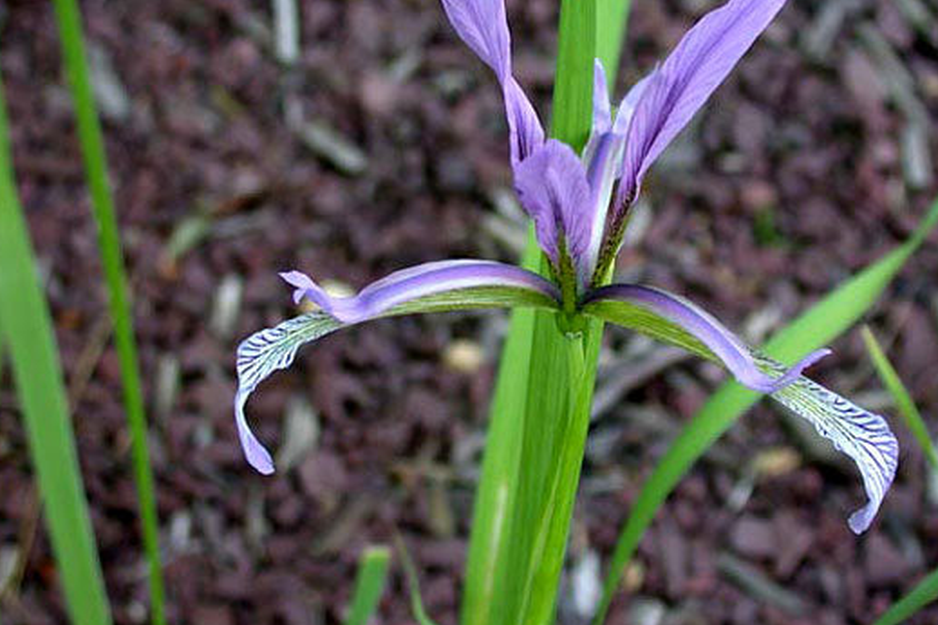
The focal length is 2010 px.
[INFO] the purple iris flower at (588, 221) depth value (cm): 22.5
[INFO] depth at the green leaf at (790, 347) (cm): 27.7
